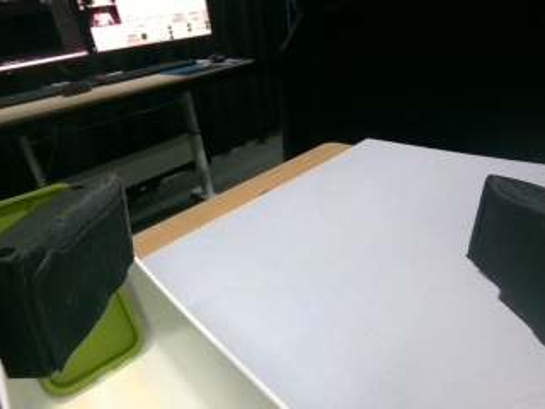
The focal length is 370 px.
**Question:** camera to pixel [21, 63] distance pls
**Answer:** 139.1 centimeters or so.

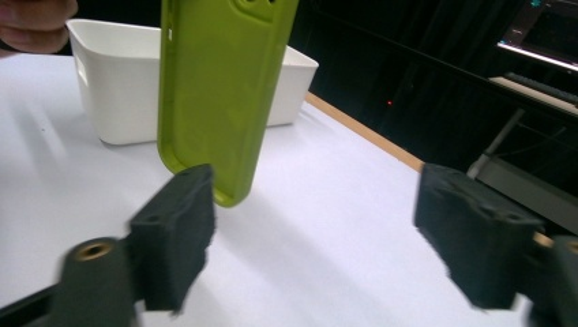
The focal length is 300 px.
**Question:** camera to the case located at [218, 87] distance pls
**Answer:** 15.7 centimeters or so.

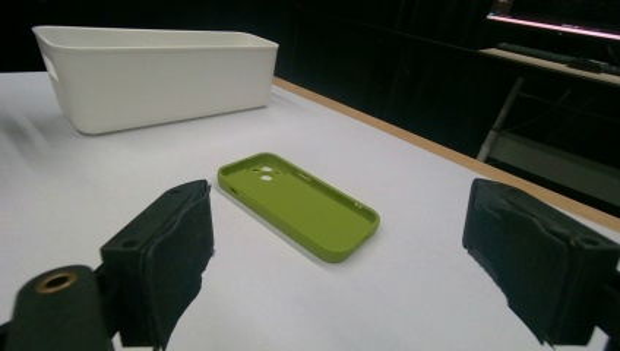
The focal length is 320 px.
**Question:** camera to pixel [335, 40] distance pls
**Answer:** 156.3 centimeters or so.

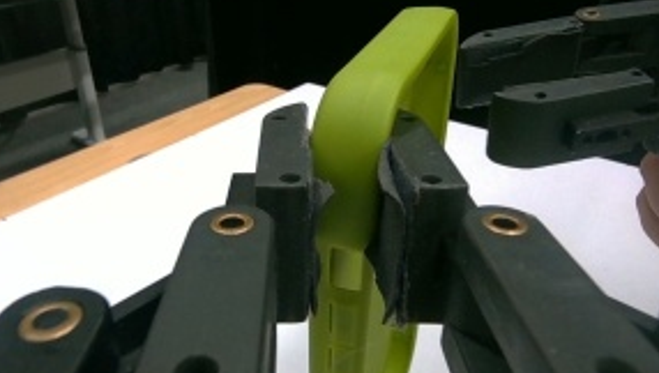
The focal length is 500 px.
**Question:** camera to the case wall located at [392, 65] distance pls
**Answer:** 11.4 centimeters or so.

